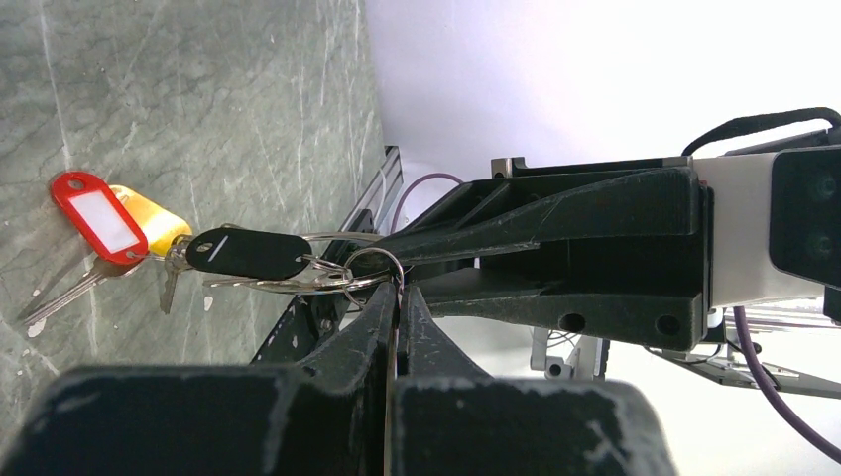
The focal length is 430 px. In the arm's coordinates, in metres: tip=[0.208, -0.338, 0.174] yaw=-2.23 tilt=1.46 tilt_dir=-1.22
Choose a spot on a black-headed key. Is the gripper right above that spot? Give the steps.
Black-headed key: at (237, 252)
Going straight down, the gripper lands at: (278, 289)
Gap right in the image ≈ 0.004 m
Gap up in the image ≈ 0.014 m
Image right, in the arm's axes = (cos(yaw), sin(yaw)) = (cos(-2.23), sin(-2.23)) = (-0.612, -0.790)
Image up, in the arm's axes = (-sin(yaw), cos(yaw)) = (0.790, -0.612)
Move = gap right * image right + gap up * image up = 0.004 * (-0.612, -0.790) + 0.014 * (0.790, -0.612) = (0.009, -0.012) m
New position = tip + move = (0.208, -0.338) + (0.009, -0.012) = (0.217, -0.350) m
Distance to move = sqrt(0.009^2 + (-0.012)^2) = 0.015 m
Lined up (within 0.02 m)? 0.015 < 0.02, so yes
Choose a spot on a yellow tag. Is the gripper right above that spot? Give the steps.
Yellow tag: at (162, 225)
Going straight down, the gripper lands at: (278, 289)
Gap right in the image ≈ 0.032 m, ignoring height (the point only appears left of the landing spot because of the viewpoint)
Gap up in the image ≈ 0.029 m
Image right, in the arm's axes = (cos(yaw), sin(yaw)) = (cos(-2.23), sin(-2.23)) = (-0.612, -0.790)
Image up, in the arm's axes = (-sin(yaw), cos(yaw)) = (0.790, -0.612)
Move = gap right * image right + gap up * image up = 0.032 * (-0.612, -0.790) + 0.029 * (0.790, -0.612) = (0.003, -0.043) m
New position = tip + move = (0.208, -0.338) + (0.003, -0.043) = (0.211, -0.381) m
Distance to move = sqrt(0.003^2 + (-0.043)^2) = 0.043 m
Lined up (within 0.02 m)? 0.043 >= 0.02, so no
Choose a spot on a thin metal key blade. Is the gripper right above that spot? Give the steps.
Thin metal key blade: at (106, 270)
Going straight down, the gripper lands at: (278, 289)
Gap right in the image ≈ 0.032 m, ignoring height (the point only appears left of the landing spot because of the viewpoint)
Gap up in the image ≈ 0.008 m
Image right, in the arm's axes = (cos(yaw), sin(yaw)) = (cos(-2.23), sin(-2.23)) = (-0.612, -0.790)
Image up, in the arm's axes = (-sin(yaw), cos(yaw)) = (0.790, -0.612)
Move = gap right * image right + gap up * image up = 0.032 * (-0.612, -0.790) + 0.008 * (0.790, -0.612) = (-0.013, -0.030) m
New position = tip + move = (0.208, -0.338) + (-0.013, -0.030) = (0.195, -0.368) m
Distance to move = sqrt((-0.013)^2 + (-0.030)^2) = 0.033 m
Lined up (within 0.02 m)? 0.033 >= 0.02, so no
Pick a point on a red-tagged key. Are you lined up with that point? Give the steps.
Red-tagged key: at (85, 200)
Going straight down, the gripper lands at: (278, 289)
Gap right in the image ≈ 0.005 m, ignoring height (the point only appears left of the landing spot because of the viewpoint)
Gap up in the image ≈ 0.037 m
Image right, in the arm's axes = (cos(yaw), sin(yaw)) = (cos(-2.23), sin(-2.23)) = (-0.612, -0.790)
Image up, in the arm's axes = (-sin(yaw), cos(yaw)) = (0.790, -0.612)
Move = gap right * image right + gap up * image up = 0.005 * (-0.612, -0.790) + 0.037 * (0.790, -0.612) = (0.026, -0.027) m
New position = tip + move = (0.208, -0.338) + (0.026, -0.027) = (0.234, -0.365) m
Distance to move = sqrt(0.026^2 + (-0.027)^2) = 0.037 m
Lined up (within 0.02 m)? 0.037 >= 0.02, so no
